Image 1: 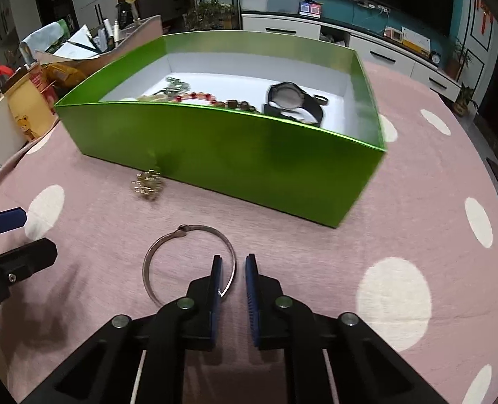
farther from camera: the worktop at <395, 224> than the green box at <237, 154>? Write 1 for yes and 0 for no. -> 1
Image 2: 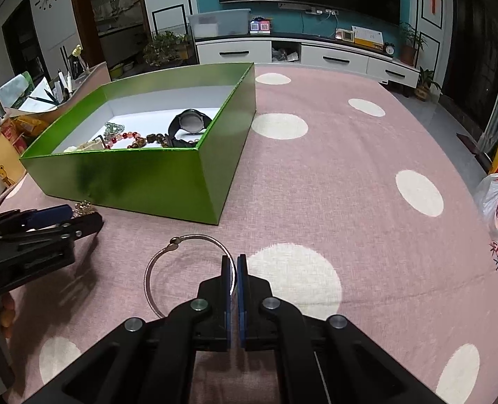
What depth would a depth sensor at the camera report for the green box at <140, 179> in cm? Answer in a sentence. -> The green box at <140, 179> lies at roughly 13.9 centimetres from the camera.
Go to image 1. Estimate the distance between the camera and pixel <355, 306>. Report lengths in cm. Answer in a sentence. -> Along the camera's viewing axis, pixel <355, 306> is 11.2 centimetres out.
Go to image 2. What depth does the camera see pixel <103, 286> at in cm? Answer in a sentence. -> The photo places pixel <103, 286> at a depth of 13.3 centimetres.
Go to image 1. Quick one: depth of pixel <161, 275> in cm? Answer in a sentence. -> Pixel <161, 275> is at a depth of 12.4 centimetres.
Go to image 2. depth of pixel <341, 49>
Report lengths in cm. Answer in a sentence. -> The scene depth at pixel <341, 49> is 131.4 centimetres.
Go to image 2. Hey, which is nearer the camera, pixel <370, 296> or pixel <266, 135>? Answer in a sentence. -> Pixel <370, 296> and pixel <266, 135> differ in depth, and the closer of them is pixel <370, 296>.
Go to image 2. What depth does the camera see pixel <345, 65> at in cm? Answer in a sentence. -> Relative to the camera, pixel <345, 65> sits at a depth of 140.7 centimetres.
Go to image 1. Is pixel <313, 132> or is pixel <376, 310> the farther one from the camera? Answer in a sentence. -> Of pixel <313, 132> and pixel <376, 310>, the one sitting further away is pixel <376, 310>.
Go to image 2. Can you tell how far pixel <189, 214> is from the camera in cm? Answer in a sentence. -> Looking through the camera, pixel <189, 214> is about 16.4 centimetres away.
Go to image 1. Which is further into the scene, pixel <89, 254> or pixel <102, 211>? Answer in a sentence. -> Between pixel <89, 254> and pixel <102, 211>, the object deeper in the scene is pixel <102, 211>.
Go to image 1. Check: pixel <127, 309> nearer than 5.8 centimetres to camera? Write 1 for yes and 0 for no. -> 0
